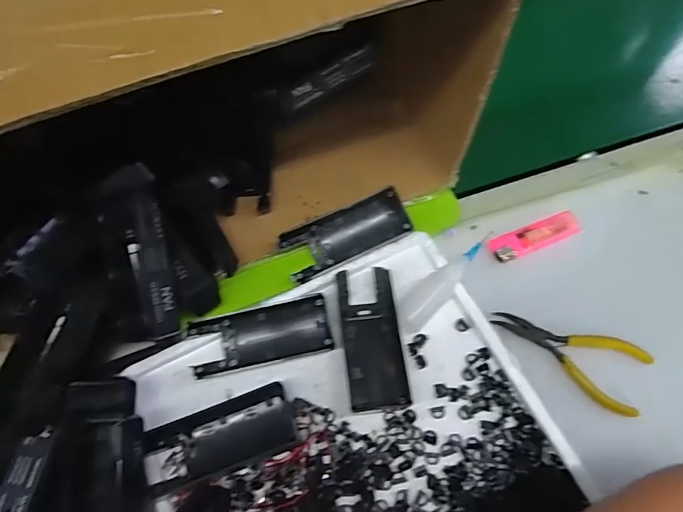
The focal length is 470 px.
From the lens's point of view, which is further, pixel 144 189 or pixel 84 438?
pixel 144 189

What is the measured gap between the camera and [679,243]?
16.89 inches

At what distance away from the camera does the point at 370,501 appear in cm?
32.2

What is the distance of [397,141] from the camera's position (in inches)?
17.12

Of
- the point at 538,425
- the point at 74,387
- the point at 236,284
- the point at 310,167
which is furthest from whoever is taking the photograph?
the point at 310,167

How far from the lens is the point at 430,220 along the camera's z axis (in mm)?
418

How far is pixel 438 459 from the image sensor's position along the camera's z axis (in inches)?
13.22

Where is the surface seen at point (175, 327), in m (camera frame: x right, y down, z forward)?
(-0.122, 0.052, 0.338)

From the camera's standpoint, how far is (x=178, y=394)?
0.35m

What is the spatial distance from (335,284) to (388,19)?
9.01 inches

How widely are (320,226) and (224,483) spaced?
21.2 centimetres

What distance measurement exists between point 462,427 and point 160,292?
0.784 ft

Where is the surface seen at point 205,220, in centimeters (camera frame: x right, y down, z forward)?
(-10.9, -2.8, 37.0)

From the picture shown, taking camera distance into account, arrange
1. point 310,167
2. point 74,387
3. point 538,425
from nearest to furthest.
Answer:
1. point 74,387
2. point 538,425
3. point 310,167

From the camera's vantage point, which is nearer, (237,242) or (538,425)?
(538,425)

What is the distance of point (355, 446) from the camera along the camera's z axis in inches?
13.26

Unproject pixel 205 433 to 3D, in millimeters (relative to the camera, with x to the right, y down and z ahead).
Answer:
(-100, 129, 335)

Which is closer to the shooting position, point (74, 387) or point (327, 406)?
point (74, 387)

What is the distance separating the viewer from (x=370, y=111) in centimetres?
43.2

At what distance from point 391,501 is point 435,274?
0.17 m

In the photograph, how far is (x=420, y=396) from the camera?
35.3cm

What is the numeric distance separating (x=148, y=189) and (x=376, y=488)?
0.894 feet

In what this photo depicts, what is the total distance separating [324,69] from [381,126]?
7.2cm
